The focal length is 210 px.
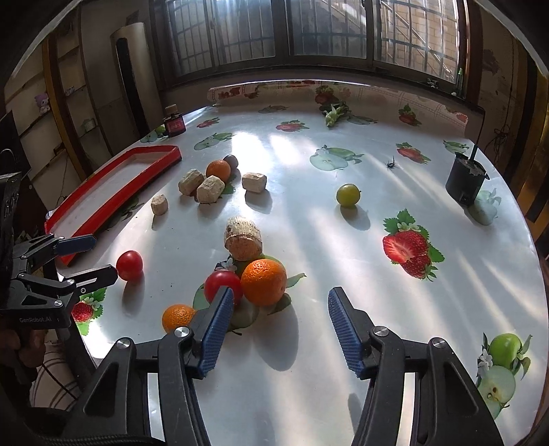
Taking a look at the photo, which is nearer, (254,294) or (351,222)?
(254,294)

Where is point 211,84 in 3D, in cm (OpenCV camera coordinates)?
(-58.6, -130.4, 139.7)

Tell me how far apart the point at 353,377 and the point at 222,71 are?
2.049 meters

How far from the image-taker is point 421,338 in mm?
128

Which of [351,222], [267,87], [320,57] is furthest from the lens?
[320,57]

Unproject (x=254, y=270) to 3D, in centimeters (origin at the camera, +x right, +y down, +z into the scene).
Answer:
(-1.8, 2.4, 14.8)

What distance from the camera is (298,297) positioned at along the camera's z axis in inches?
6.61

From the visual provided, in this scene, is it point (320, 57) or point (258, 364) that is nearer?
point (258, 364)

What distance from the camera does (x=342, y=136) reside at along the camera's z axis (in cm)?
38.2

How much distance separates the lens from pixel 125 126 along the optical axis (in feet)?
4.953

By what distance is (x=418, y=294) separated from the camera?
0.506ft

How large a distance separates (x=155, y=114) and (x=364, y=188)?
2.206 metres

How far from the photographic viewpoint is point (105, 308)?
0.527ft

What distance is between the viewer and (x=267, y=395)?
116mm

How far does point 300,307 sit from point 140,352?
124 mm

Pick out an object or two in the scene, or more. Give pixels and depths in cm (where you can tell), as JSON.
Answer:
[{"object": "green grape", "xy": [347, 195], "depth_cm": 22.4}, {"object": "small orange", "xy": [178, 316], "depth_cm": 13.0}, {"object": "black cup", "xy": [466, 184]}]

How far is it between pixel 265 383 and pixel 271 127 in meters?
0.471

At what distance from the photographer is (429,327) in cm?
13.2
